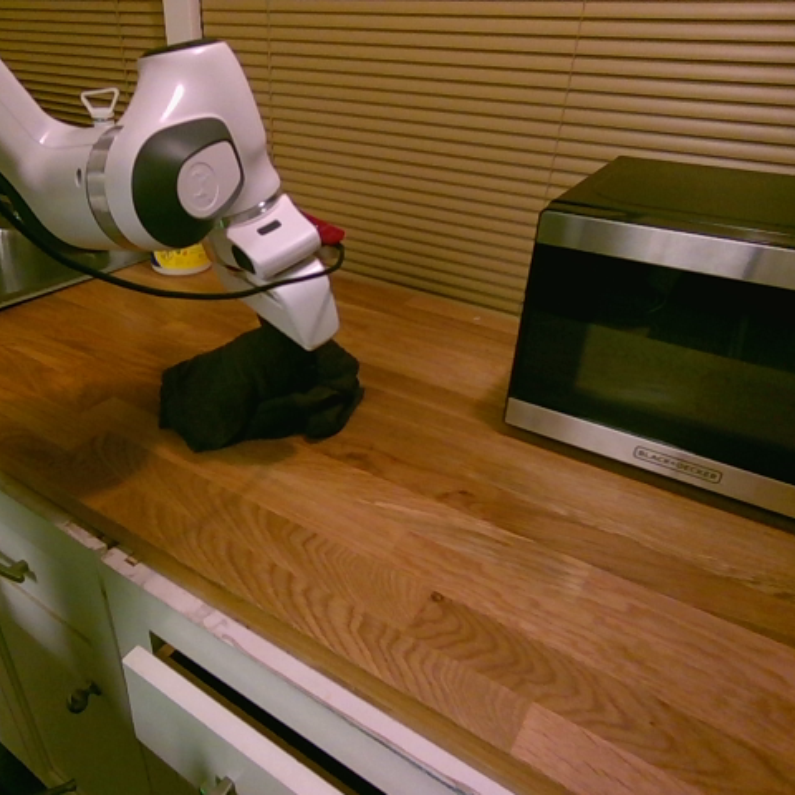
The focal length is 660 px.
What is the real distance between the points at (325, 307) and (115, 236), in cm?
18.5
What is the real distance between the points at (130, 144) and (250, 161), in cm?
11.6
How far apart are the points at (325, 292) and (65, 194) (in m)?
0.22
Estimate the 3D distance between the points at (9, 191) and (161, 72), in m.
0.15
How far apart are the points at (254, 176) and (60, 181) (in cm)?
15.5
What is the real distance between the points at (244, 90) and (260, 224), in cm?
10.5
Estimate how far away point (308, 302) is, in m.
0.57
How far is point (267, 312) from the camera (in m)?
0.63
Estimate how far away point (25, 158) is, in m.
0.50
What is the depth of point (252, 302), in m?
0.66
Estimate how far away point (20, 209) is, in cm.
52.5
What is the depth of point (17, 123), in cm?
48.7
